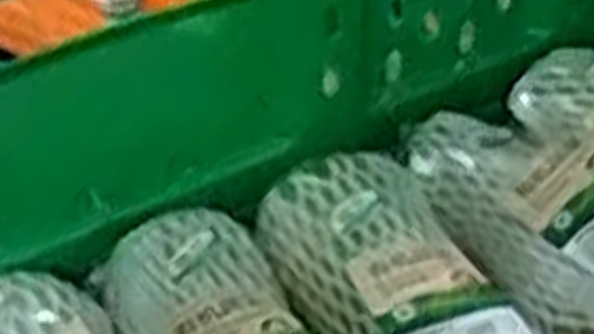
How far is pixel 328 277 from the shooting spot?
631 millimetres

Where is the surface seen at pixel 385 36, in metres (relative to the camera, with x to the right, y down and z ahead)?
(0.043, -0.063, 0.713)

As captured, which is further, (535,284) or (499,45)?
(499,45)

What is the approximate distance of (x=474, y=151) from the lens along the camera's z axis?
2.270ft

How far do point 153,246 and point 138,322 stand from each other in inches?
1.48

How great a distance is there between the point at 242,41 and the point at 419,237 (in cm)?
12.4

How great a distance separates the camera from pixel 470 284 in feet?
1.981

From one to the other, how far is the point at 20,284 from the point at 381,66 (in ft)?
0.707

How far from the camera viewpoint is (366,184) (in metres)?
0.660

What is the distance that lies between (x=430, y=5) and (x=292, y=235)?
0.145m

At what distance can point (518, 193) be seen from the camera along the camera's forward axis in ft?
2.164

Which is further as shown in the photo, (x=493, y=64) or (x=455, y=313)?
(x=493, y=64)

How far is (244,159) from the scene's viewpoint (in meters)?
0.711

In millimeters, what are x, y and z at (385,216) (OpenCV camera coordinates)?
(39, 22, 645)

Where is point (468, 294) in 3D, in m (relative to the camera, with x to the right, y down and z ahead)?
(0.070, 0.052, 0.602)

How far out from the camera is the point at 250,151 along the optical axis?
2.326 feet

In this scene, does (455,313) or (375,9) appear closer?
(455,313)

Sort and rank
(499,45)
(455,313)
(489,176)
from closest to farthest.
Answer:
(455,313), (489,176), (499,45)

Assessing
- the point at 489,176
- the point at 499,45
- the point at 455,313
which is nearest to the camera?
the point at 455,313

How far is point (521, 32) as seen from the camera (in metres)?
0.759

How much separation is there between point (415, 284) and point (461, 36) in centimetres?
18.1

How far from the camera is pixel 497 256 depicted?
0.645 m

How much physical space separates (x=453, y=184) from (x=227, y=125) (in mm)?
110
